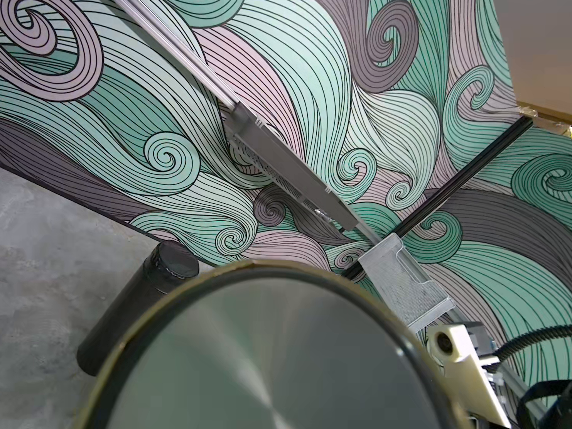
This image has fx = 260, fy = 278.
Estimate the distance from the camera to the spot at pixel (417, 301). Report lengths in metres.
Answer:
0.791 m
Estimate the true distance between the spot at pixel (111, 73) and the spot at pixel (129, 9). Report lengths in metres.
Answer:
0.119 m
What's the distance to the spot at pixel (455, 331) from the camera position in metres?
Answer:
0.260 m
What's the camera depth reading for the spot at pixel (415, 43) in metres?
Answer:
0.645 m
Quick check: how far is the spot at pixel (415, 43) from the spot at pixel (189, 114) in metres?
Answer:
0.549 m
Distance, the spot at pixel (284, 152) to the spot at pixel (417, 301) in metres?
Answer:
0.594 m
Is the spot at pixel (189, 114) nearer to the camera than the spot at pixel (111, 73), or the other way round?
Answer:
the spot at pixel (111, 73)
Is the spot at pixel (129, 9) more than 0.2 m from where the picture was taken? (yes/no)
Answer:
yes
